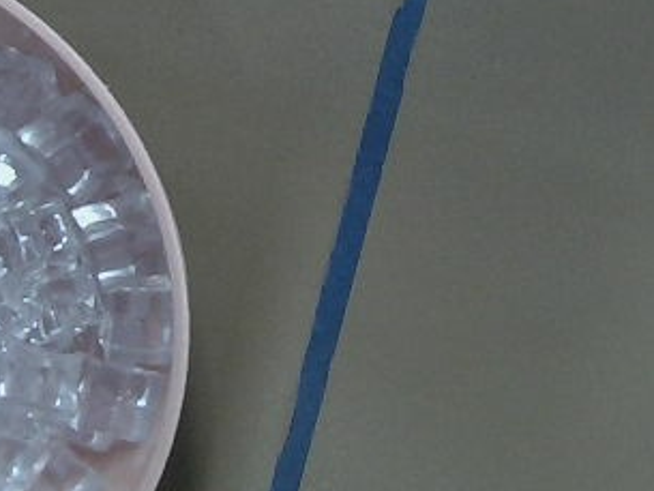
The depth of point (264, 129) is 35.6 cm.
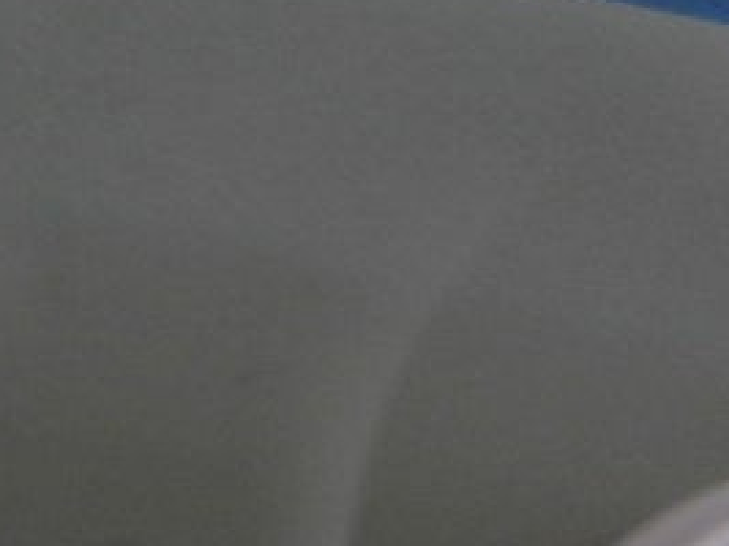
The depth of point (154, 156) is 29.6 cm.
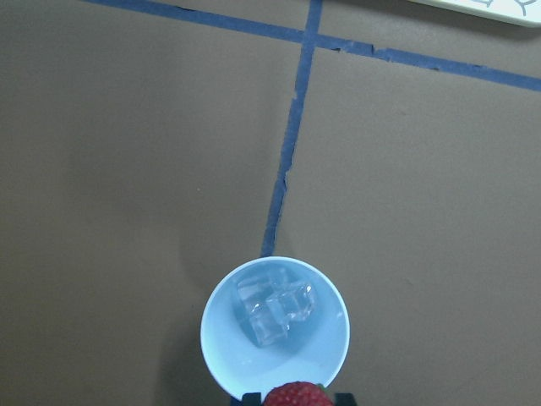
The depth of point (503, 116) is 29.5 cm.
